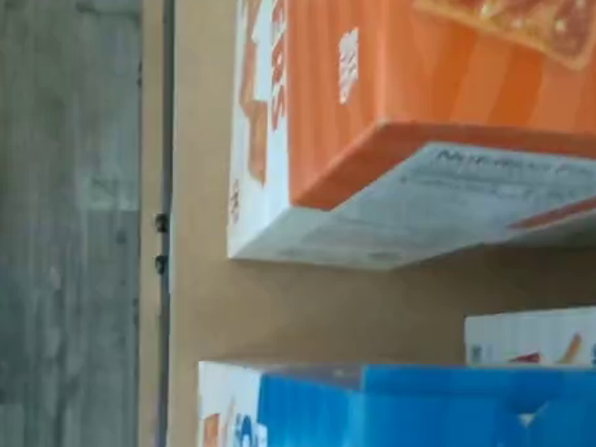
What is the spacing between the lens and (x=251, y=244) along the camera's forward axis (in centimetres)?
29.0

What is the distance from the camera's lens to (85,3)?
107.3cm

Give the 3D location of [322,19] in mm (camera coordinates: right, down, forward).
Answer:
(5, -45, 180)

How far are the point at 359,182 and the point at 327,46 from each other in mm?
30

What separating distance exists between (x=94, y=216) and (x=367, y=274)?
2.442 feet

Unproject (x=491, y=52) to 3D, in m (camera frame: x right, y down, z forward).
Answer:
(0.033, -0.029, 0.139)

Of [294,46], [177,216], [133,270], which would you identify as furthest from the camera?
[133,270]

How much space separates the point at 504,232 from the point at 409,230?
2.8 centimetres

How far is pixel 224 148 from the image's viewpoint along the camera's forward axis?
0.344 metres

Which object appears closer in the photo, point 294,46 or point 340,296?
point 294,46

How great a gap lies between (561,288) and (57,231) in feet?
2.568

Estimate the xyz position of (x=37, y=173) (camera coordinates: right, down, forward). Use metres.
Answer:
(-0.332, -0.063, 1.024)

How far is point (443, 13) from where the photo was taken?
0.139 meters

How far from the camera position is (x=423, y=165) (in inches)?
6.31

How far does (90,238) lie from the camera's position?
1025 millimetres

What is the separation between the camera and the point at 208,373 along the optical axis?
0.296 m

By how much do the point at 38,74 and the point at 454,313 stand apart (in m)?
0.833

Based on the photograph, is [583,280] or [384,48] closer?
[384,48]

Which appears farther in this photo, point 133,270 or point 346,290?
point 133,270

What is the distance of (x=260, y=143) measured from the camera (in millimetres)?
258

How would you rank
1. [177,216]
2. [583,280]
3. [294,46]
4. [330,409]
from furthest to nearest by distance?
[583,280] → [177,216] → [294,46] → [330,409]

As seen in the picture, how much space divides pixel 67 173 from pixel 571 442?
3.188 ft

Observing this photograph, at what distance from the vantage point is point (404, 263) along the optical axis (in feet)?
1.032
